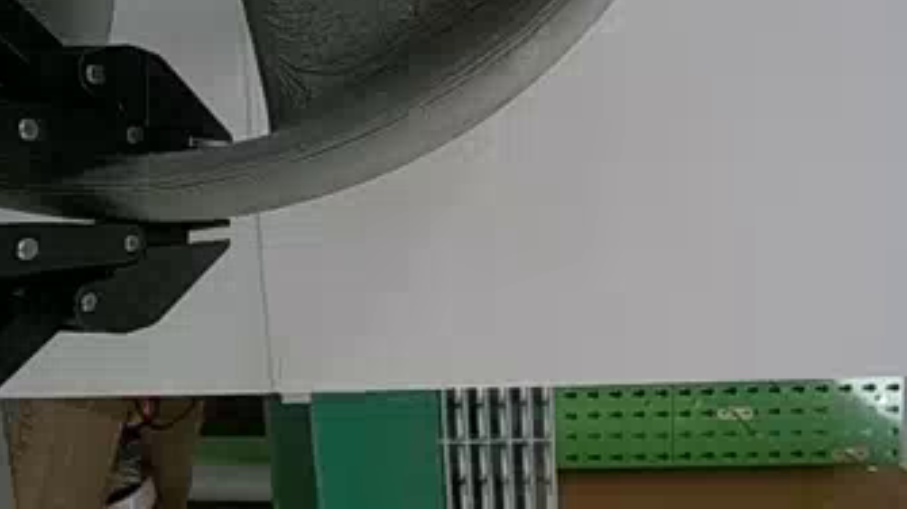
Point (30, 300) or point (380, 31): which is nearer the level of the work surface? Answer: Of point (30, 300) and point (380, 31), point (380, 31) is lower.
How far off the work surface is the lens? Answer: The lens's height over the work surface is 37.0 centimeters.
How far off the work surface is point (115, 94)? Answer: Point (115, 94) is 25.6 centimeters above the work surface.
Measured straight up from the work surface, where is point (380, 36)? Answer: Relative to the work surface, the height of point (380, 36) is 22.6 centimeters.
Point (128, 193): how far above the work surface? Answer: Measured up from the work surface, point (128, 193) is at 26.1 centimeters.
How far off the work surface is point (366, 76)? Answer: Relative to the work surface, the height of point (366, 76) is 22.7 centimeters.
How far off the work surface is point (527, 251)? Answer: Point (527, 251) is 0.0 centimeters above the work surface.
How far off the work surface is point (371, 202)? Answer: Relative to the work surface, the height of point (371, 202) is 0.0 centimeters.
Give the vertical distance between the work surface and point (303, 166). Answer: Measured up from the work surface, point (303, 166) is at 25.2 centimeters.
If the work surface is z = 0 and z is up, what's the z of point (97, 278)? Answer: Relative to the work surface, the height of point (97, 278) is 26.8 centimeters.
